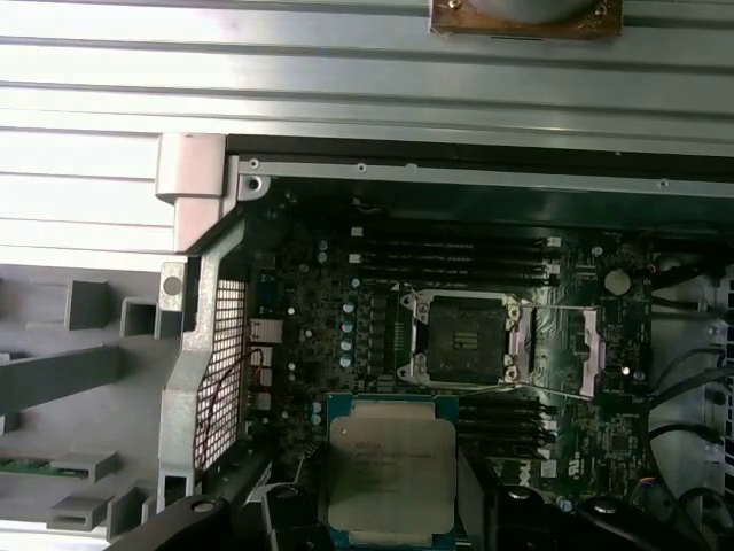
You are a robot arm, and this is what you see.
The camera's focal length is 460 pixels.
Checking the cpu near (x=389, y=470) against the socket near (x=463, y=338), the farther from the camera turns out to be the socket.
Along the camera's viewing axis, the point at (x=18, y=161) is 39 cm out.
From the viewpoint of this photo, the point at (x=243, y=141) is 21 cm away.
